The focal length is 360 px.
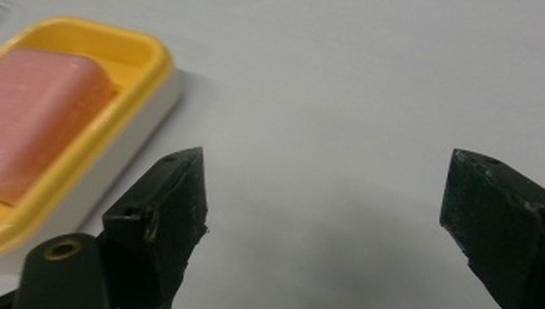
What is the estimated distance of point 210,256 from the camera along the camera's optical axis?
0.159 m

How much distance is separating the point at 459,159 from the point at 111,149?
0.465 feet

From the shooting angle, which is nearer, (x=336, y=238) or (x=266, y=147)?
(x=336, y=238)

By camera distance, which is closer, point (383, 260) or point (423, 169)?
point (383, 260)

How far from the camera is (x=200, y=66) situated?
234mm

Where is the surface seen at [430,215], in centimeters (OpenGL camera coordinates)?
(7.2, -2.8, -16.1)

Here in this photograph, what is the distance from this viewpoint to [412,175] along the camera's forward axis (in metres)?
0.174

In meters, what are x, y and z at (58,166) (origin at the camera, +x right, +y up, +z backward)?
(-0.086, -0.005, -0.148)

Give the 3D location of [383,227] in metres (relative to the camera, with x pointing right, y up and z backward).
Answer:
(0.050, -0.033, -0.160)

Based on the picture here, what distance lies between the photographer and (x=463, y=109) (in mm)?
196

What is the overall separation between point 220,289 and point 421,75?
0.166 m

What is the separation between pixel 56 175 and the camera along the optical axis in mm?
146

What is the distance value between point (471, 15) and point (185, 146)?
213 mm

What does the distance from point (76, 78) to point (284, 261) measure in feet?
0.423

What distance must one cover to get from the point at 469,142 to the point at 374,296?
97 millimetres

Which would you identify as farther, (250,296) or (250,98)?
(250,98)

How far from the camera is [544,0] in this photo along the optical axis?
0.248m

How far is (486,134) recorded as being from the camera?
0.605 feet

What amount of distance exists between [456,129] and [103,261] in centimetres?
18.1

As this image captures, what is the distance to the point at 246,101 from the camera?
0.212 metres

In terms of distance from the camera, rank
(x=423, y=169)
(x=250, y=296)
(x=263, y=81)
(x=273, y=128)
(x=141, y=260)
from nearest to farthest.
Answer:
(x=141, y=260) → (x=250, y=296) → (x=423, y=169) → (x=273, y=128) → (x=263, y=81)

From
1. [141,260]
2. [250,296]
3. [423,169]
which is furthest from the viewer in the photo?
[423,169]

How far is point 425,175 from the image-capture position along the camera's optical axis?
17.3 centimetres
